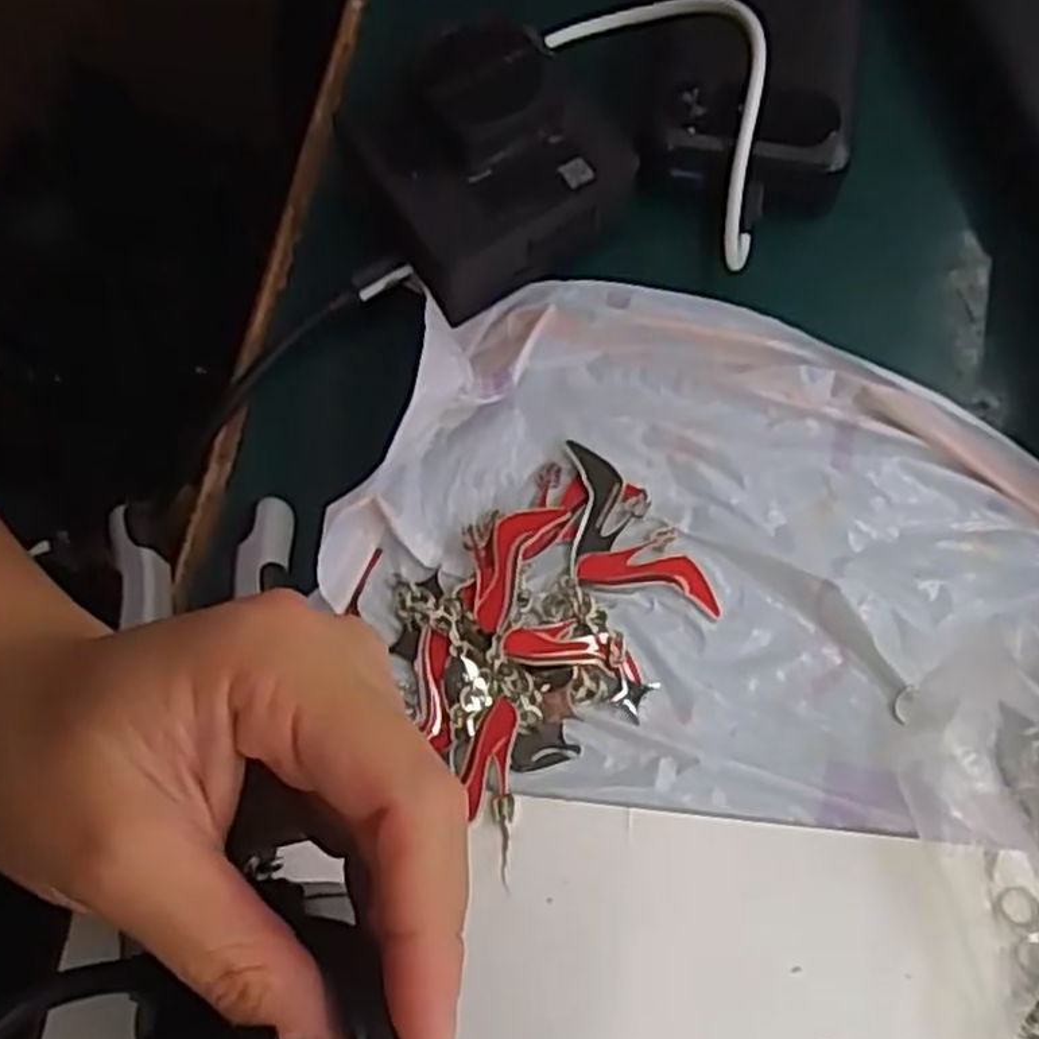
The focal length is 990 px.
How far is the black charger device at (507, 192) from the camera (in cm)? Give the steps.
Edge pixels: (419, 50), (568, 265)
Actual span ~ 8.6 cm
Span in pixels = sqrt((568 - 419)**2 + (265 - 50)**2) = 262 px
Distance = focal length * actual span / span in pixels = 990 * 8.6 / 262 = 32.5 cm
